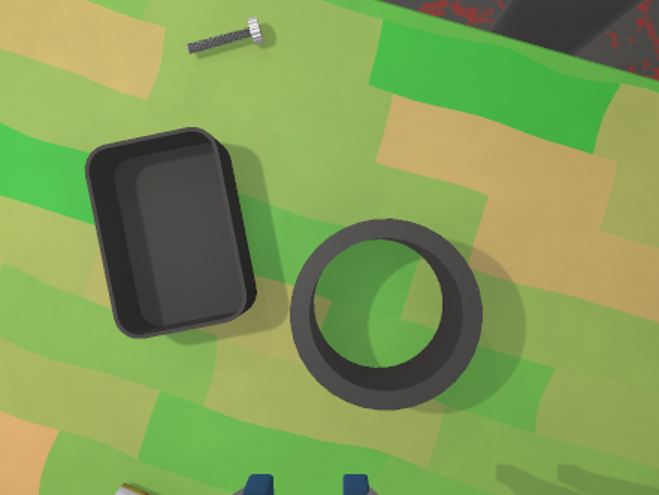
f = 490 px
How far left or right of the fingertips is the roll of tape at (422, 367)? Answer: The off-center distance of the roll of tape from the gripper centerline is 2.1in right.
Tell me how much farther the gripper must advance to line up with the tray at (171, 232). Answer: Depth-wise, along the approach, the tray lies in front of the fingers by 5.7in.
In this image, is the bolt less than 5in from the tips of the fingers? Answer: Nope
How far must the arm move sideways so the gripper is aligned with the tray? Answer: Taken left-right from the claw, the tray is located 3.5in left.
